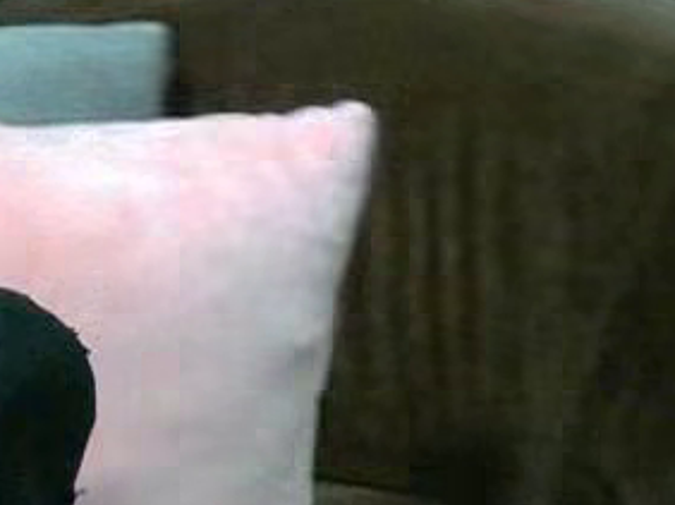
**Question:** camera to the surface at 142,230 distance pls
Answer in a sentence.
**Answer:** Along the camera's viewing axis, the surface at 142,230 is 38.7 centimetres out.

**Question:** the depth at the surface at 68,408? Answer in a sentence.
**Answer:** The surface at 68,408 is at a depth of 9.7 centimetres.

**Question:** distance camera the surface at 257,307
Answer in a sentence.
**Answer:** Measured from the camera, the surface at 257,307 is 40.7 centimetres away.

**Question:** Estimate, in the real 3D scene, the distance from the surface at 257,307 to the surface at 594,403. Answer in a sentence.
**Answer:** From the surface at 257,307 to the surface at 594,403 it is 30.1 centimetres.

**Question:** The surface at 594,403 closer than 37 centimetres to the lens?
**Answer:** no

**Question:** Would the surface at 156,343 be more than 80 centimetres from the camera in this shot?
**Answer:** no

